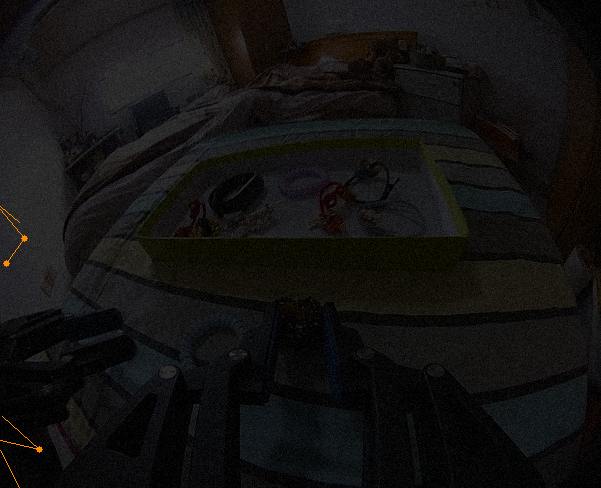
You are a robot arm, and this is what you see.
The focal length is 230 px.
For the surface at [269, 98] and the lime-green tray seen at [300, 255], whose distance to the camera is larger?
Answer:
The surface at [269, 98]
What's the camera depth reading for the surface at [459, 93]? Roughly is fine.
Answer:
0.69 m
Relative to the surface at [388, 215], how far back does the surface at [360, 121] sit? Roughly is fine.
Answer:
0.16 m
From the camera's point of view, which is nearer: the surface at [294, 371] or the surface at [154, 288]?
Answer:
The surface at [294, 371]
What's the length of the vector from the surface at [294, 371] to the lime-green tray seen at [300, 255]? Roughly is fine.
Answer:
0.07 m
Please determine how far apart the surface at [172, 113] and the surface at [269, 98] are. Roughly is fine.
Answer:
1.97 m
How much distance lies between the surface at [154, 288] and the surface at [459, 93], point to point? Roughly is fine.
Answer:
1.28 m
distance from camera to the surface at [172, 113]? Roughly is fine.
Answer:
1.93 m
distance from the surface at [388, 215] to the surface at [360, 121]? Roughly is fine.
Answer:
0.26 m
